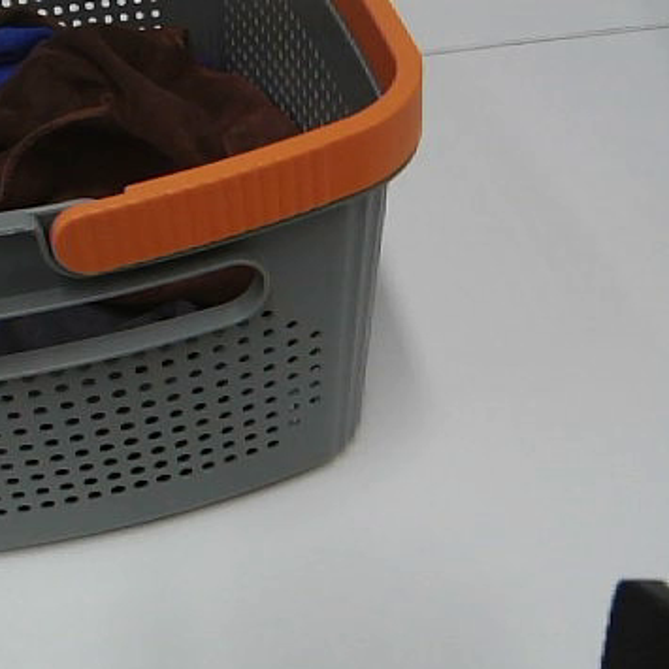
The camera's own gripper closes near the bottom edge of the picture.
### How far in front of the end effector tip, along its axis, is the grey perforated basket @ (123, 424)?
0.25 meters

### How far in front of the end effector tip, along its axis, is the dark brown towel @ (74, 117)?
0.37 meters

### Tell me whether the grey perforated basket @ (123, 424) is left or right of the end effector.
Left

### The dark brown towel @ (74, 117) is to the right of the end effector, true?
Nope

